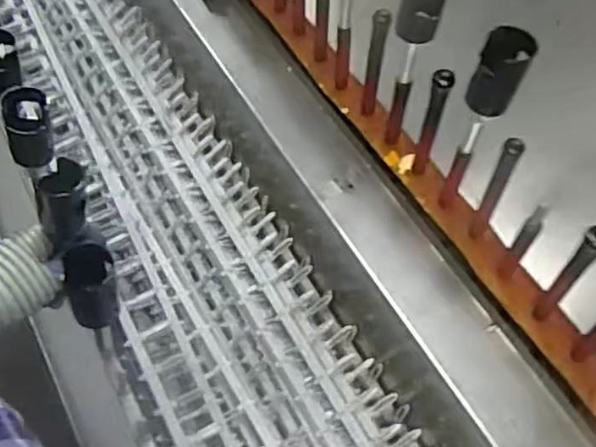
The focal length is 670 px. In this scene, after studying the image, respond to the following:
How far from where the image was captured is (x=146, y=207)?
91.3 centimetres

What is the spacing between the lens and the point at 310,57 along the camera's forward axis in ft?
2.832

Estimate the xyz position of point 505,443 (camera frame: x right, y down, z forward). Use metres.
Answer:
(0.191, 0.203, 0.620)

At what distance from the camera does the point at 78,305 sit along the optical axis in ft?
1.716

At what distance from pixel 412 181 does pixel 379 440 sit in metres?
0.286

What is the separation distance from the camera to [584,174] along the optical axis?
83.1 centimetres

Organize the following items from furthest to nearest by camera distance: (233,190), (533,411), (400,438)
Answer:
(233,190) → (400,438) → (533,411)

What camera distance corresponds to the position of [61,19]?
1.089 meters

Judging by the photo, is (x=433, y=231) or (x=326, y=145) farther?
(x=326, y=145)

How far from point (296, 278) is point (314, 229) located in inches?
2.59

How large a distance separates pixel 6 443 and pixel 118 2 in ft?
2.930

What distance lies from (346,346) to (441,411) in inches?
5.03

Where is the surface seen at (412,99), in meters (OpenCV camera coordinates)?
(0.127, -0.137, 0.754)

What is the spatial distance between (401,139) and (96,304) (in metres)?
0.409

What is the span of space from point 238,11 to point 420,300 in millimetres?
480

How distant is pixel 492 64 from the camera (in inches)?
22.04

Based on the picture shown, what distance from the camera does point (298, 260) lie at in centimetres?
84.3

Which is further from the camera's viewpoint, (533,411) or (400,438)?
(400,438)

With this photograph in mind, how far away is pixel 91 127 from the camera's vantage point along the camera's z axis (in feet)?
3.191

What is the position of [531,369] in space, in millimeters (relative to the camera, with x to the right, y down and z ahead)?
(227, 143, 661)

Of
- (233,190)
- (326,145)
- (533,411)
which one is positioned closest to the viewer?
(533,411)

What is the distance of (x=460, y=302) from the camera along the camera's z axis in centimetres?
71.4

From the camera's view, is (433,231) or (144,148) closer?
(433,231)
